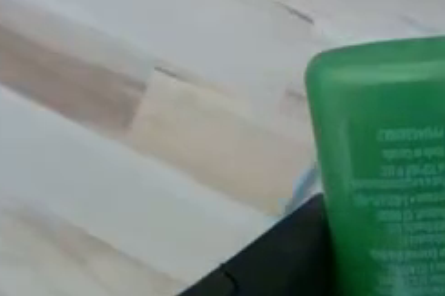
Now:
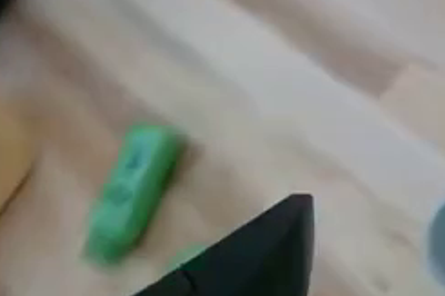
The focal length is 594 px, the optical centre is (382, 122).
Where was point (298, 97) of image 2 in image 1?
[15, 151]
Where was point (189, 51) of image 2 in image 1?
out of view
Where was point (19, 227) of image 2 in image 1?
out of view
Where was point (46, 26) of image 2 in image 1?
out of view
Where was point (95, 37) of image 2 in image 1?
out of view
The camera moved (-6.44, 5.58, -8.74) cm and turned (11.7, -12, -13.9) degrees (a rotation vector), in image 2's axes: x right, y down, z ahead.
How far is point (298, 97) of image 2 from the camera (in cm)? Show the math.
In image 1: (15, 151)
Lens distortion: small
Without the rotation = (15, 151) rotated by (-11.7, 12, 13.9) degrees = (154, 197)
Disparity in x = 154 - 298 = -144 px
Pixels from centre = 154 - 382 = -228 px
Depth = (focal length * move right - pixels from centre * move ahead) / disparity = (594 * (-6.44) - (-228) * (-8.74)) / (-144) = (-3825.36 - 1992.72) / (-144) = -5818.08 / (-144) = 40.4 cm
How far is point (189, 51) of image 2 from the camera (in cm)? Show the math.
In image 1: out of view, so can't triangulate
Depth by eye: about 44.0 cm
